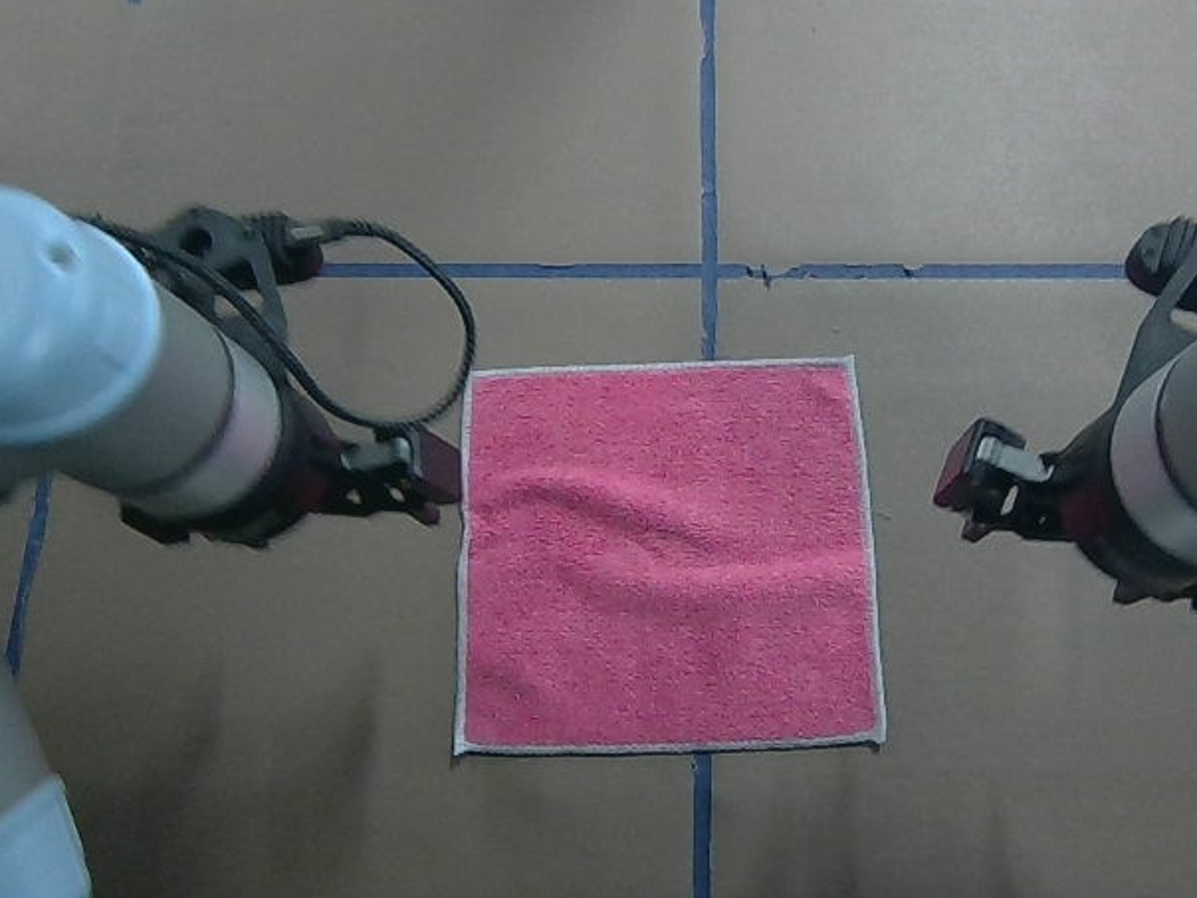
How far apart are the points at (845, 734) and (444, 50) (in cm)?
53.6
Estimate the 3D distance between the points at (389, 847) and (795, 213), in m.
0.46
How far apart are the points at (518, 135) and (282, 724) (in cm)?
41.0
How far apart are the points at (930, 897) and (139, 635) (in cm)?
48.1
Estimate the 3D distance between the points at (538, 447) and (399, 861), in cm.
25.2
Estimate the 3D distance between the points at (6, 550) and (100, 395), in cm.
45.6
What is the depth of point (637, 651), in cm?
80.8
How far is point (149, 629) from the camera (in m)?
0.82
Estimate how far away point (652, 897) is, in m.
0.76
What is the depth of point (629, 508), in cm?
83.2
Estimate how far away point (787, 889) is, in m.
0.76
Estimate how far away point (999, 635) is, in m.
0.82
